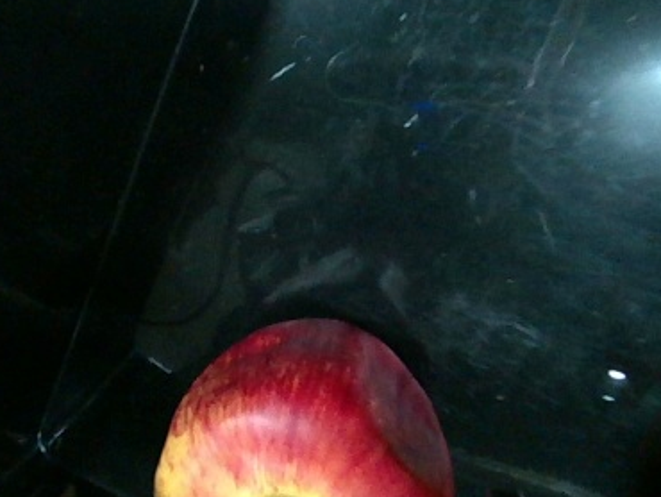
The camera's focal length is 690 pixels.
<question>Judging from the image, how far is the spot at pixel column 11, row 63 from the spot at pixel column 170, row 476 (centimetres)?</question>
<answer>9.0</answer>
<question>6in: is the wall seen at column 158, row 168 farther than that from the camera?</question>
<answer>yes</answer>
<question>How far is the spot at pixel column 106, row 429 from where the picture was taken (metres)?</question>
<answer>0.222</answer>
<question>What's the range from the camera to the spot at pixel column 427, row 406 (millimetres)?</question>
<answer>176</answer>
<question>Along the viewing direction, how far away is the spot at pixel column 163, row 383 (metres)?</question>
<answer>0.214</answer>
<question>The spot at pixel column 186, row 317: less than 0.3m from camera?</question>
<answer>yes</answer>
